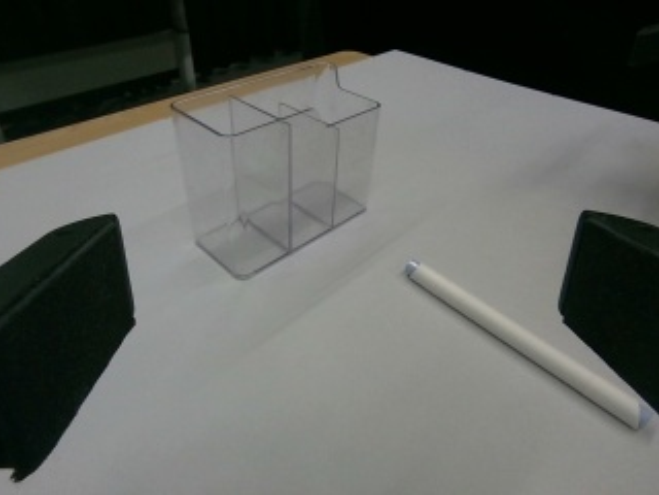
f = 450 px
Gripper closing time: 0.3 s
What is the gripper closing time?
0.3 s

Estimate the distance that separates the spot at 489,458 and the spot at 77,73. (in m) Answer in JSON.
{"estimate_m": 1.823}

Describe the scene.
A clear plastic container with compartments stands on a white-covered table, and a white pen-like object with bluish ends lies to its right. Two dark gripper fingers come in from the left and right edges. The background is mostly dark.

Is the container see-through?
Yes, it's clear.

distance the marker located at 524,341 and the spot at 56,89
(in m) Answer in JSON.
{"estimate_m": 1.789}

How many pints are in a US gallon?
8 pints

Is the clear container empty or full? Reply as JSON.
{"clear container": "empty"}

